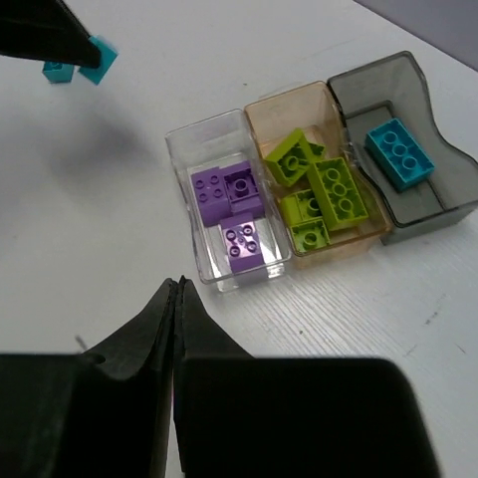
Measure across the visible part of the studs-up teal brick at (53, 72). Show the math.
Real size: about 3.8 cm
Edge pixels: (43, 71), (73, 75)
Apparent size = sqrt((73 - 43)^2 + (75 - 71)^2) = 30 px
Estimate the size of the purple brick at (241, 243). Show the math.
Real size: about 5.3 cm
Edge pixels: (235, 216), (248, 269)
Apparent size = sqrt((248 - 235)^2 + (269 - 216)^2) = 55 px
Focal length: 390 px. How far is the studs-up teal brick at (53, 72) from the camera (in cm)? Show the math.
Distance from the camera = focal length * real size / apparent size = 390 * 3.8 / 30 = 49.4 cm
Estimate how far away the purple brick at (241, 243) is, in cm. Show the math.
Distance from the camera = focal length * real size / apparent size = 390 * 5.3 / 55 = 37.6 cm
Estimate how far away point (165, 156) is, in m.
0.457
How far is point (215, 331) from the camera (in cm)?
9.5
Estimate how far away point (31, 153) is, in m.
0.504
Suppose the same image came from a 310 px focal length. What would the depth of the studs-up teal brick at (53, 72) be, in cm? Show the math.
Distance from the camera = focal length * real size / apparent size = 310 * 3.8 / 30 = 39.3 cm
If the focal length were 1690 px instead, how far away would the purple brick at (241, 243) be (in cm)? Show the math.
Distance from the camera = focal length * real size / apparent size = 1690 * 5.3 / 55 = 162.9 cm
